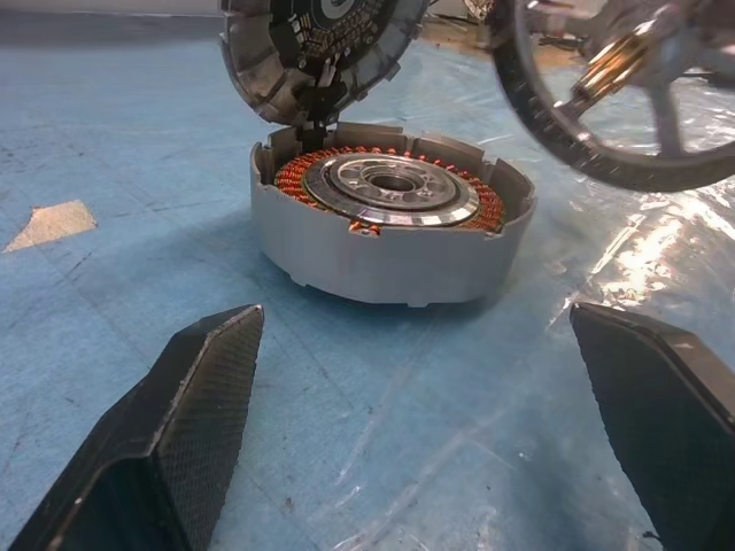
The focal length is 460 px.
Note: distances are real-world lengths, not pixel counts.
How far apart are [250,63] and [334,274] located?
0.227 feet

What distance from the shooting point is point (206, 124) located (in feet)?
0.836

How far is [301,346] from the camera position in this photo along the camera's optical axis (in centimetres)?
12.2

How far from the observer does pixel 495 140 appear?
30.3 cm

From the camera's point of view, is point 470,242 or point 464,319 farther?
point 464,319

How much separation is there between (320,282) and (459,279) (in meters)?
0.038

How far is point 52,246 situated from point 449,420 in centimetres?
13.4

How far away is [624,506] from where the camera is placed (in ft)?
0.314

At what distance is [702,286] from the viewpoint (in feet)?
0.595

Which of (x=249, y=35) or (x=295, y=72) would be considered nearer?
(x=249, y=35)

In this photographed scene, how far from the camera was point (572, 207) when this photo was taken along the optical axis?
0.746 ft

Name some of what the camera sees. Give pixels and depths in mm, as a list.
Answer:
- housing (391, 235): 113 mm

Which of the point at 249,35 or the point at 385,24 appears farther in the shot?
the point at 385,24

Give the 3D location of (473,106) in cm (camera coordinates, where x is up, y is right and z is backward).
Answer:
(14.5, 8.9, -38.1)

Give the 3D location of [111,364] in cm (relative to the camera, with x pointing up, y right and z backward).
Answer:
(-2.1, -6.1, -10.8)

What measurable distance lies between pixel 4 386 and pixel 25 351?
1.1 centimetres

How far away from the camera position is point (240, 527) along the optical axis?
0.265 feet

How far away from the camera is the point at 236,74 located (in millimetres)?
132
